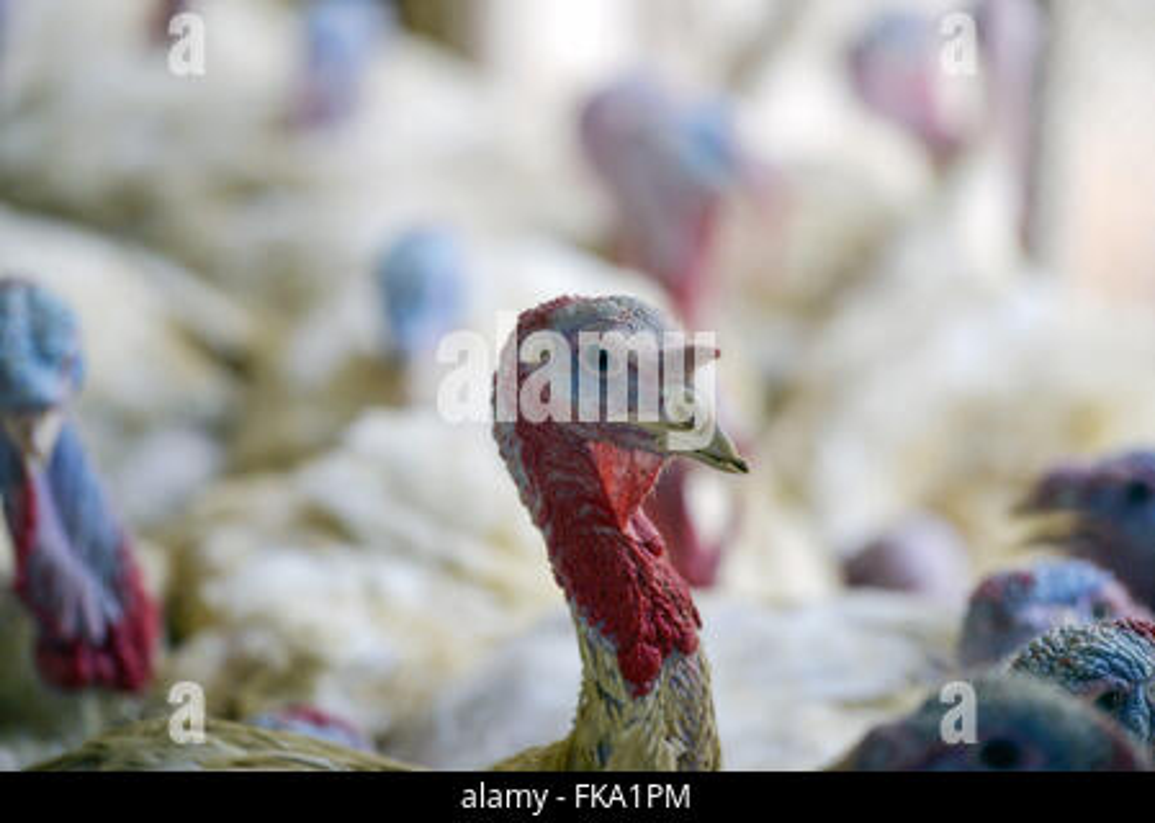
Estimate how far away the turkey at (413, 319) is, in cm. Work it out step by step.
Edge pixels: (244, 449), (630, 272)
Real size: about 22.4 cm
Apparent size = sqrt((630 - 244)^2 + (449 - 272)^2) = 425 px
Focal length: about 5560 px
Distance from the camera = focal length * real size / apparent size = 5560 * 22.4 / 425 = 293.0 cm
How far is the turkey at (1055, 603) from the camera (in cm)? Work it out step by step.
Edge pixels: (960, 664), (1145, 608)
Real size: about 7.7 cm
Apparent size = sqrt((1145 - 960)^2 + (664 - 608)^2) = 193 px
Distance from the camera = focal length * real size / apparent size = 5560 * 7.7 / 193 = 221.8 cm
